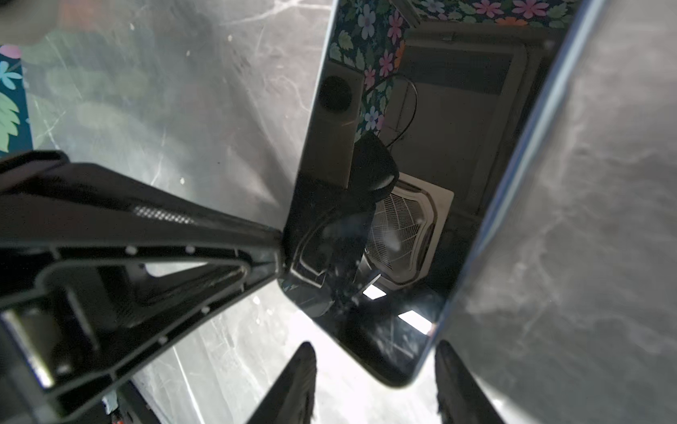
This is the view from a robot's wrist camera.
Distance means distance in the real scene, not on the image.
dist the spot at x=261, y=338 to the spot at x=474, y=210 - 0.143 m
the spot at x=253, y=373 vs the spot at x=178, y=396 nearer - the spot at x=253, y=373
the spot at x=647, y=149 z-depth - 0.057 m
